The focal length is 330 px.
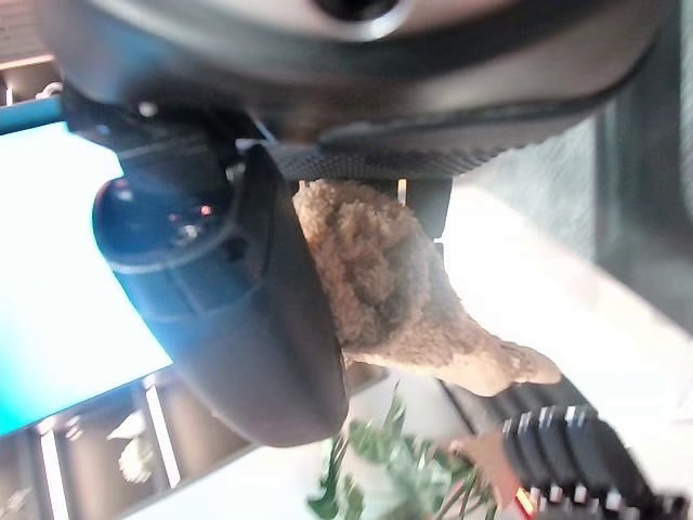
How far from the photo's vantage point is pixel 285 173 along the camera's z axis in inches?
3.49

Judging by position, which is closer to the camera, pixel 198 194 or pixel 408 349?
pixel 198 194

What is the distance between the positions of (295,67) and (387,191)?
5.3 cm

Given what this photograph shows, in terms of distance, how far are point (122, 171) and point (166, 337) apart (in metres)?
0.033

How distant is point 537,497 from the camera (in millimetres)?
190

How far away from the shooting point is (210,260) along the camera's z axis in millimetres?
59

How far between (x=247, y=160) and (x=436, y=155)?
38 mm

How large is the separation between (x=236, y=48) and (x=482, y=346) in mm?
108

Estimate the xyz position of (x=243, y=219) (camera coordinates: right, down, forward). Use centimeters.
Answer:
(-1.9, -0.9, 6.0)

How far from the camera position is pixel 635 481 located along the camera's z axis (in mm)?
165

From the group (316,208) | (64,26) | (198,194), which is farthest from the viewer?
(316,208)

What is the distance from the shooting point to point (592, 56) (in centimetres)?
4.4

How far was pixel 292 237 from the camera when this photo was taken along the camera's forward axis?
0.073 meters

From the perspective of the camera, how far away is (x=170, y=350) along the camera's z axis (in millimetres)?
71

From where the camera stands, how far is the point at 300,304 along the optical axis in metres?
0.077

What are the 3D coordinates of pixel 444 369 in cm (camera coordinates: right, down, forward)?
(3.5, 3.5, 11.5)

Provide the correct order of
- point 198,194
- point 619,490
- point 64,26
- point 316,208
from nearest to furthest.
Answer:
point 64,26 → point 198,194 → point 316,208 → point 619,490

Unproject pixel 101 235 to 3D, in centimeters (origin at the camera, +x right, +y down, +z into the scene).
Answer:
(-4.5, -0.6, 6.0)

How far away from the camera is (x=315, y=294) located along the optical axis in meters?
0.082

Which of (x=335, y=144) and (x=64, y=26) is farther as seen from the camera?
(x=335, y=144)

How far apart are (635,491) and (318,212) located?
0.214 meters

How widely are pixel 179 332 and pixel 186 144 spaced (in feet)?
0.119

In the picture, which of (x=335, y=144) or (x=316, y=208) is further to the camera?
(x=316, y=208)
